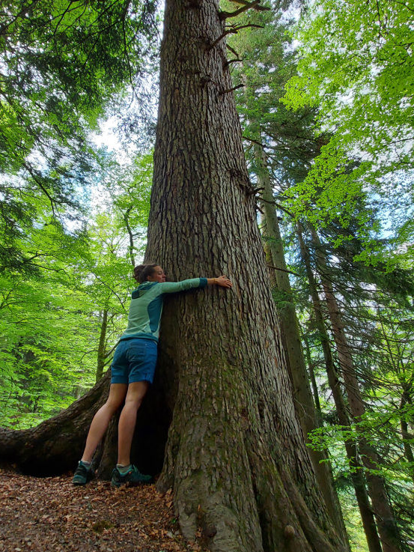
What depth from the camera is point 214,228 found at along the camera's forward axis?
9.19 feet

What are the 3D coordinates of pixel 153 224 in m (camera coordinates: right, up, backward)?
(-0.54, 0.52, -3.07)

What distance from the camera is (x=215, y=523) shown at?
1.83 meters

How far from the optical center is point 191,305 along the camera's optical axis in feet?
8.47

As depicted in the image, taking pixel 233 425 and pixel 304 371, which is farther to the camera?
pixel 304 371

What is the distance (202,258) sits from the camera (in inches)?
107

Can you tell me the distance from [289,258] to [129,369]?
25.1ft

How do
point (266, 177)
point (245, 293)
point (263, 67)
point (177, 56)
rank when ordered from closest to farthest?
point (245, 293)
point (177, 56)
point (266, 177)
point (263, 67)

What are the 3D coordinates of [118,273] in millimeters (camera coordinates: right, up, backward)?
(-2281, 85, -7949)

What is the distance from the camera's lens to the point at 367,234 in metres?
7.40

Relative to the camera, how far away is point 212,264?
8.80 feet

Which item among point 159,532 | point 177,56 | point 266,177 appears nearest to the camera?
point 159,532

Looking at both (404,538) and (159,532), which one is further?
(404,538)

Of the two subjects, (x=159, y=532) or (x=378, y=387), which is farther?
(x=378, y=387)

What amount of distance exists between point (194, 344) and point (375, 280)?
6.55m

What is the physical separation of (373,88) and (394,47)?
2.14 feet

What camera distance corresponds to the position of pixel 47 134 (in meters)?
6.24

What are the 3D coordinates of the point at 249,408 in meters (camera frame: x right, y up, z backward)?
(0.28, -0.89, -2.22)

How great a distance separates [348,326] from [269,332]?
6.44 metres

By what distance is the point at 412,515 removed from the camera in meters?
6.47

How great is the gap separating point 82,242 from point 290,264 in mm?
5742

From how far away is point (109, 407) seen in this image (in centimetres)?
268

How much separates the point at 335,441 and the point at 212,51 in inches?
272
